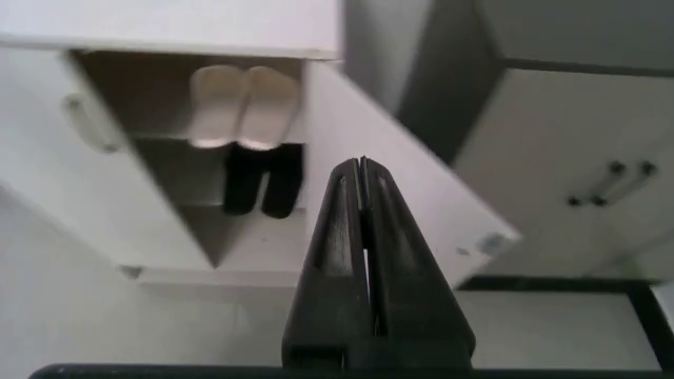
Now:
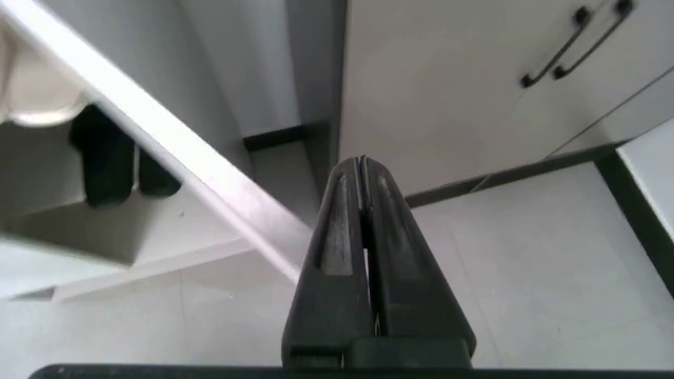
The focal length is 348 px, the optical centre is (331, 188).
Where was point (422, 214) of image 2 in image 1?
[460, 299]
